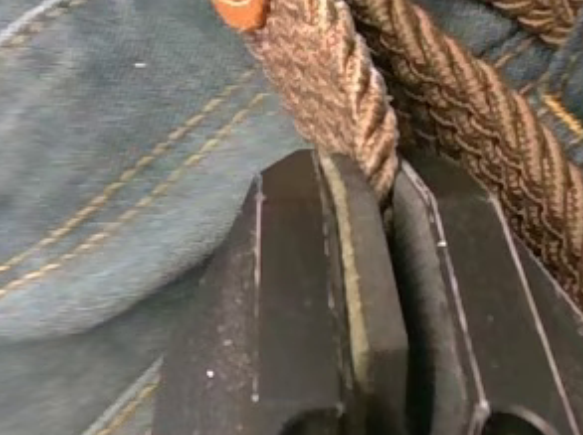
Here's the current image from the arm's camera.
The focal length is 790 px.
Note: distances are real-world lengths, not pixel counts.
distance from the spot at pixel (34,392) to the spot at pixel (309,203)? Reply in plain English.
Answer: approx 0.071 m
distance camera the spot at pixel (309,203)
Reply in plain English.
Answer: That's 0.072 m.
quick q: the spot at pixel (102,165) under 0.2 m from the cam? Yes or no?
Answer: Yes.
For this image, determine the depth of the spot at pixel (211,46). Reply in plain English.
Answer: Maybe 0.117 m.
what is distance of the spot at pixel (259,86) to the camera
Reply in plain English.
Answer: About 0.114 m from the camera.
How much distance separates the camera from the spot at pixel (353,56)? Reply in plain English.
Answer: It's about 0.079 m away.
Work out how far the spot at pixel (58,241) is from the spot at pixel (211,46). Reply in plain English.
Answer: Estimated: 0.038 m.
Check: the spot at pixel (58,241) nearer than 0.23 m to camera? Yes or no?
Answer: Yes.
